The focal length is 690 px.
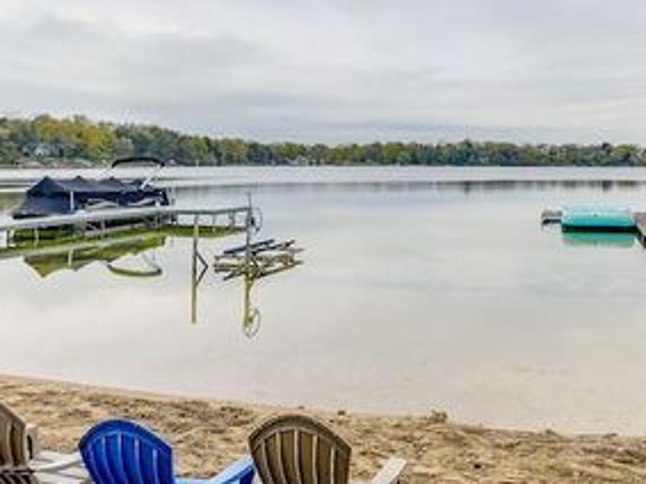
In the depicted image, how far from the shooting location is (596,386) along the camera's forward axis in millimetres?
7773

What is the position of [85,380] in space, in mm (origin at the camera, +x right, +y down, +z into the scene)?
(-2615, 1524, 8943)

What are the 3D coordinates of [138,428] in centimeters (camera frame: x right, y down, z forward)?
(-75, 78, 331)

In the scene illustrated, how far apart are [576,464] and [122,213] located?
824 inches

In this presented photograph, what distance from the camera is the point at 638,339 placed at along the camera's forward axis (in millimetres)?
10026

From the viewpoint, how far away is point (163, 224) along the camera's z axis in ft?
96.6

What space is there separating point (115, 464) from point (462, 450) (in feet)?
9.55

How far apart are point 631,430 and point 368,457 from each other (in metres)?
2.76

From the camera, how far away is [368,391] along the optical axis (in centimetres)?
801

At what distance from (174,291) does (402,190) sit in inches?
1810

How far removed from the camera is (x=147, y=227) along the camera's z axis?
93.2ft

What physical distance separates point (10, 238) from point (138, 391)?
58.6ft

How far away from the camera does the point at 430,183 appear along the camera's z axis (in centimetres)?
7409

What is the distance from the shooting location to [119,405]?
22.5 ft

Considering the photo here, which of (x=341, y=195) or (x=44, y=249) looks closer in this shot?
(x=44, y=249)

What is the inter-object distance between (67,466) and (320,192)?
5300 centimetres

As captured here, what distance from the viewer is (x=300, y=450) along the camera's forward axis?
10.6 feet

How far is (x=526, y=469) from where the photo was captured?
4943 mm

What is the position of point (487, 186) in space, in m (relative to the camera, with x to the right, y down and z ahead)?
(17.24, -5.87, 68.61)
